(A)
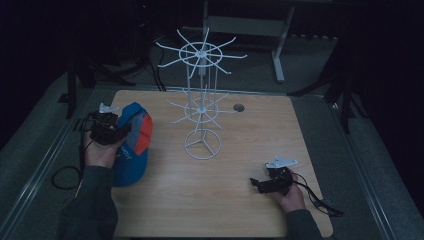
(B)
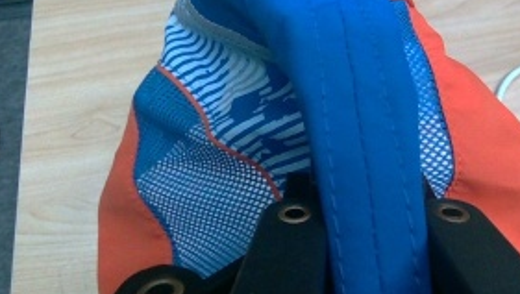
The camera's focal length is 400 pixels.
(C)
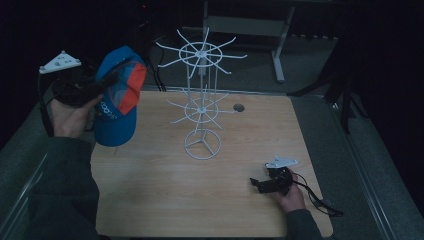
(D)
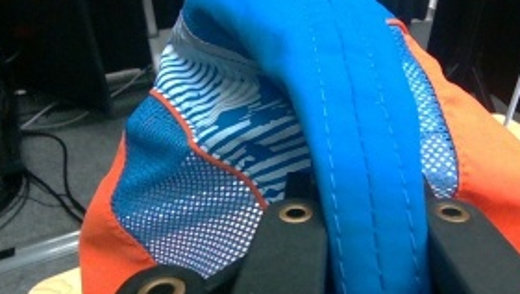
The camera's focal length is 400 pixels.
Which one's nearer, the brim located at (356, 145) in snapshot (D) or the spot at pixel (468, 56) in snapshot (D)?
The brim located at (356, 145) in snapshot (D)
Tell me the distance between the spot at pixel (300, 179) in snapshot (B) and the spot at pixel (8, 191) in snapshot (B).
Around 1012mm
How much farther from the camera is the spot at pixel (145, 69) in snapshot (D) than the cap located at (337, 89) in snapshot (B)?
2147mm
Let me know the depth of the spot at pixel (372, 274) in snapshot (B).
Around 71mm
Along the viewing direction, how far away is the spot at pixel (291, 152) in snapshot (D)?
Around 119mm
